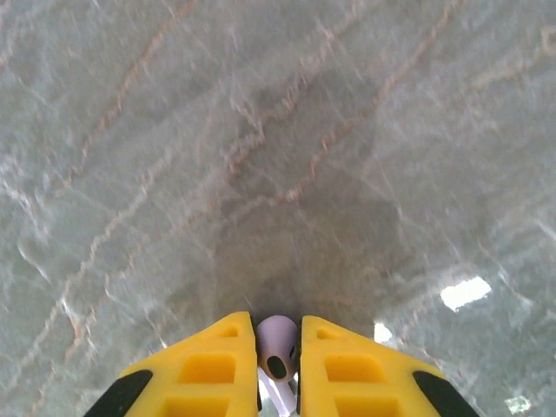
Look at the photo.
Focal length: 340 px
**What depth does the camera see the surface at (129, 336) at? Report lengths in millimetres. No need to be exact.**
From the lens, the surface at (129, 336) is about 101 mm away.

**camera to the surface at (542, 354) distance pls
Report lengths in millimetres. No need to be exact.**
From the viewpoint of this photo, the surface at (542, 354) is 91 mm away.

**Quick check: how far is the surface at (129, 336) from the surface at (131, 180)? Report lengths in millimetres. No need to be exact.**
In the real scene, the surface at (129, 336) and the surface at (131, 180) are separated by 48 mm, point to point.

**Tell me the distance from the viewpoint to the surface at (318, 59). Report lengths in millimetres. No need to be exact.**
In this image, the depth of the surface at (318, 59) is roughly 79 mm.

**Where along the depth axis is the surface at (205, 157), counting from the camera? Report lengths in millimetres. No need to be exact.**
The surface at (205, 157) has a depth from the camera of 86 mm.

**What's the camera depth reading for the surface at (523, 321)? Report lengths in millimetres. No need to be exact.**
The surface at (523, 321) has a depth from the camera of 89 mm.

